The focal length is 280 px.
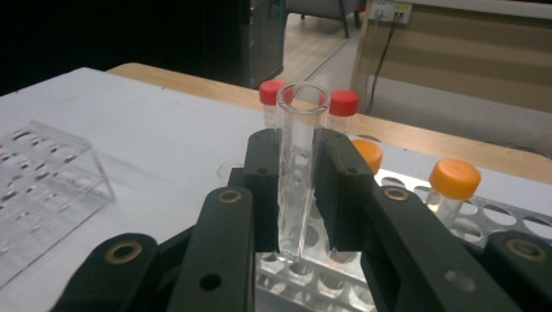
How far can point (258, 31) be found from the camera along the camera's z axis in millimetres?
1641

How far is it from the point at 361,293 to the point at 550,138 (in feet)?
7.304

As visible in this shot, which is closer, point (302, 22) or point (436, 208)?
point (436, 208)

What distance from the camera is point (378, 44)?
1371 mm

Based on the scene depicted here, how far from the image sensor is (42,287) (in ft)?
0.710

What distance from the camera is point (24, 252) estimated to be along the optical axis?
0.234 metres

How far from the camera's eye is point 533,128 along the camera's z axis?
1.787 metres

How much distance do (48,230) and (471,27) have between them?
1.504 meters

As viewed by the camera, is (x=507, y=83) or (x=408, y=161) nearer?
(x=408, y=161)

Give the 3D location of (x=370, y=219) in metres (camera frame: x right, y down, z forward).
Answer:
(0.025, 0.017, 0.076)

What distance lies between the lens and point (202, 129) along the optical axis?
15.53 inches

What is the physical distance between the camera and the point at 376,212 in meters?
0.071

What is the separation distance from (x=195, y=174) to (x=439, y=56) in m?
1.359

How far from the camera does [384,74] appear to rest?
4.702 ft

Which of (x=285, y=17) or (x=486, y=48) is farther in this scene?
(x=285, y=17)

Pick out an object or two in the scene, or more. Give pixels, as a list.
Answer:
- uncapped glass tube (298, 163)

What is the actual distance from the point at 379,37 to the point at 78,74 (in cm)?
126.6

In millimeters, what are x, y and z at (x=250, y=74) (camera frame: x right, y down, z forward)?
(-148, -479, 1672)
